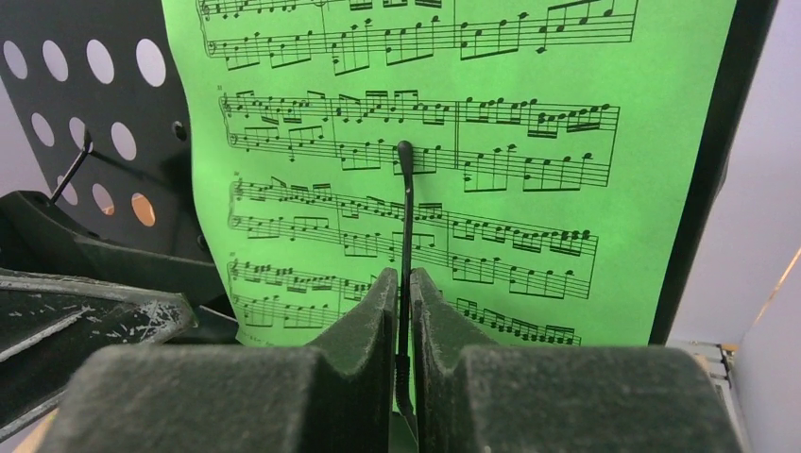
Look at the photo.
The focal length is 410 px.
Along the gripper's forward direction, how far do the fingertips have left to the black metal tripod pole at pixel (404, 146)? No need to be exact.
4 centimetres from the fingertips.
